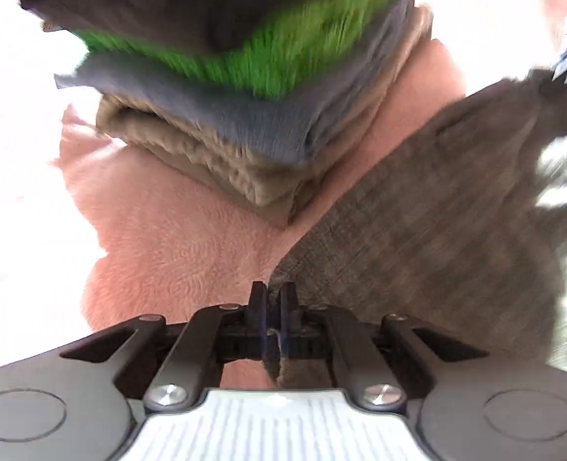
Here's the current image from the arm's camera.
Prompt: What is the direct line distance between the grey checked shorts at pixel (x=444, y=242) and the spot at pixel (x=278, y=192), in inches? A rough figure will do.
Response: Close to 4 inches.

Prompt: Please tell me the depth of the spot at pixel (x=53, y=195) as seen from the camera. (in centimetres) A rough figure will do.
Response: The spot at pixel (x=53, y=195) sits about 25 centimetres away.

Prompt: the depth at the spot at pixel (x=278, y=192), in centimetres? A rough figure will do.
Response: The camera is 24 centimetres from the spot at pixel (x=278, y=192).

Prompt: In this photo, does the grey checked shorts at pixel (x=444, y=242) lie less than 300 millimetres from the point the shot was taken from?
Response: yes

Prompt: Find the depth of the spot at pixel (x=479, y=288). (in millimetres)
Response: About 206 millimetres.

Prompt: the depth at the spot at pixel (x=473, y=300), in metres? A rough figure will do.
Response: Around 0.20 metres.

